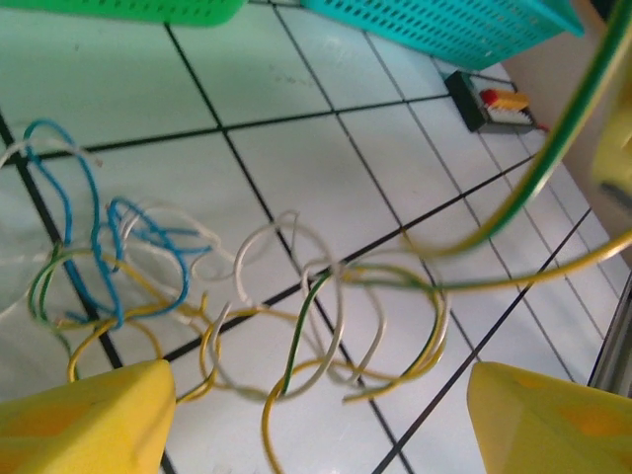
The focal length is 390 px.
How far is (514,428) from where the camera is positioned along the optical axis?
7.4cm

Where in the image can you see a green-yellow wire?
[552, 153]

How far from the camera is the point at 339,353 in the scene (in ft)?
0.69

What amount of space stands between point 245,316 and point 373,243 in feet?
0.35

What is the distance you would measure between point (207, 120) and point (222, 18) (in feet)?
0.23

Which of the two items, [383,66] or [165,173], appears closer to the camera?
[165,173]

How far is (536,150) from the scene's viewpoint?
0.50 meters

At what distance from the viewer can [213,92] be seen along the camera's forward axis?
0.23 meters

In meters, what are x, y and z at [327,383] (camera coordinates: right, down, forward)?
(0.007, 0.073, 0.198)

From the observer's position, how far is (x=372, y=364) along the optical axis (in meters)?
0.22

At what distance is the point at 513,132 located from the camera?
0.47 m

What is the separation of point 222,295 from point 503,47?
41.7 cm

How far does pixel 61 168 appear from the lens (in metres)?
0.17

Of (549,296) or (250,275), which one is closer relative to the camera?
(250,275)

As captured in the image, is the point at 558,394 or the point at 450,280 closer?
the point at 558,394

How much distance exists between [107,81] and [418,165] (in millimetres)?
232

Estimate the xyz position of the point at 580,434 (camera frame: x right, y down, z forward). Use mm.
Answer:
(42, 31, 61)

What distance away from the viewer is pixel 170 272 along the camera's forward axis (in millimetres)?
176
